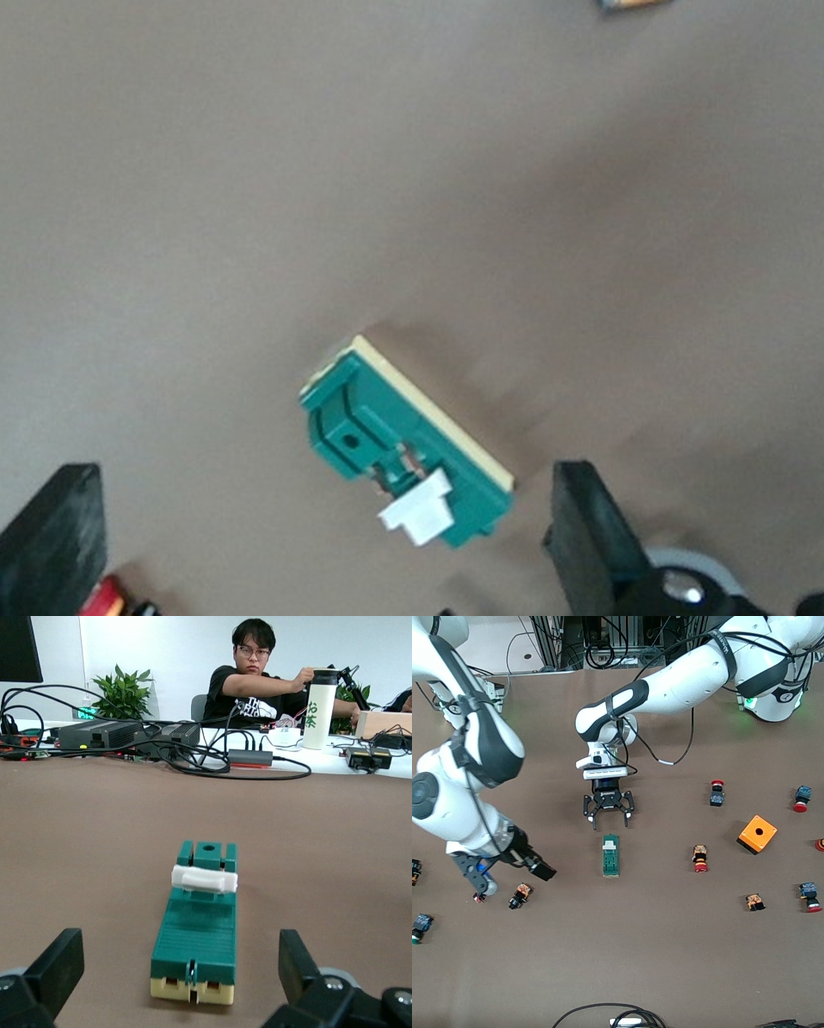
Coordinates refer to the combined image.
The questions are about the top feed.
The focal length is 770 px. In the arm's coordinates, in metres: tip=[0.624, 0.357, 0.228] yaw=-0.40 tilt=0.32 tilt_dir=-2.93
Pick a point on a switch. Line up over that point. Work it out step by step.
Switch: pixel (403, 450)
Going straight down, the gripper lands at: (475, 192)
Error right in the picture ≈ -0.028 m
Error up in the picture ≈ -0.127 m
Picture right, in the arm's axes = (cos(yaw), sin(yaw)) = (cos(-0.40), sin(-0.40)) = (0.921, -0.389)
Picture up, in the arm's axes = (-sin(yaw), cos(yaw)) = (0.389, 0.921)
Move = error right · picture right + error up · picture up = -0.028 · (0.921, -0.389) + (-0.127) · (0.389, 0.921) = (-0.075, -0.106) m
New position = tip + move = (0.624, 0.357) + (-0.075, -0.106) = (0.549, 0.251) m
Distance to move = √((-0.075)² + (-0.106)²) = 0.130 m
Lined up before moving (within 0.02 m)? 0.130 ≥ 0.02, so no
